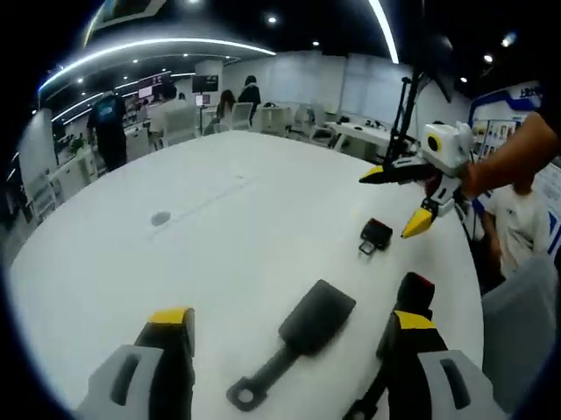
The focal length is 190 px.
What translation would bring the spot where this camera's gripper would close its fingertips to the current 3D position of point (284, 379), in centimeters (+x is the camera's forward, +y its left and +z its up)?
(1.2, 0.8, -8.2)

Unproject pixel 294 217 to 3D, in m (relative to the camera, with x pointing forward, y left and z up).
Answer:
(0.322, -0.009, 0.015)

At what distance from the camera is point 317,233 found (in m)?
0.296

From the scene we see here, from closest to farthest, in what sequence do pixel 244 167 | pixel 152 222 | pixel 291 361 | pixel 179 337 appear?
pixel 179 337 → pixel 291 361 → pixel 152 222 → pixel 244 167

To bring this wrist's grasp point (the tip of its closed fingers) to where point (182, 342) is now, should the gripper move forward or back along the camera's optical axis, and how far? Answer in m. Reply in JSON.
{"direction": "back", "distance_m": 0.053}

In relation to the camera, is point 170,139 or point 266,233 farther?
point 170,139

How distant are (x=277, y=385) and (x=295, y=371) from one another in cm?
2.3

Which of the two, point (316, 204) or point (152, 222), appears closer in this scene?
point (152, 222)

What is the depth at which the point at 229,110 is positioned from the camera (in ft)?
7.755

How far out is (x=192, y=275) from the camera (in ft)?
0.673

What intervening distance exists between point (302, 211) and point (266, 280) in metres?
0.163

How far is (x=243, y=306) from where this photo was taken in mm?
185

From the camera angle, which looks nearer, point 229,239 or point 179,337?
point 179,337

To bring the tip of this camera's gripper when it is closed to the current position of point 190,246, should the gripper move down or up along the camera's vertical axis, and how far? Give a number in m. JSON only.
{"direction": "up", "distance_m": 0.029}

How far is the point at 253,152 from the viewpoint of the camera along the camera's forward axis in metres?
0.599

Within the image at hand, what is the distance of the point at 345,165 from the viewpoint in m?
0.586

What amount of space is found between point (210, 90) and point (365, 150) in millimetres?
3103

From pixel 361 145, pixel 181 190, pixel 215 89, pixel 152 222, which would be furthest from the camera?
pixel 215 89

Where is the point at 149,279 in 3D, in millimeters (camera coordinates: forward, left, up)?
(183, 181, -70)

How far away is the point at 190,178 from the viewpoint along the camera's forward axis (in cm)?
41.2

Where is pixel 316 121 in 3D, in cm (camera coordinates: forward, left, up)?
(230.3, -38.2, 148.3)

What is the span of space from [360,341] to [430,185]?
27.1cm

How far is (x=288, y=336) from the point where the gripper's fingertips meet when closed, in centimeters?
5.2

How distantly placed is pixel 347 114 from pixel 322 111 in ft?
4.999

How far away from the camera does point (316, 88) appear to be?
344.2cm

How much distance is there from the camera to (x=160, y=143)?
5.930 feet

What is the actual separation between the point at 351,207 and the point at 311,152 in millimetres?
377
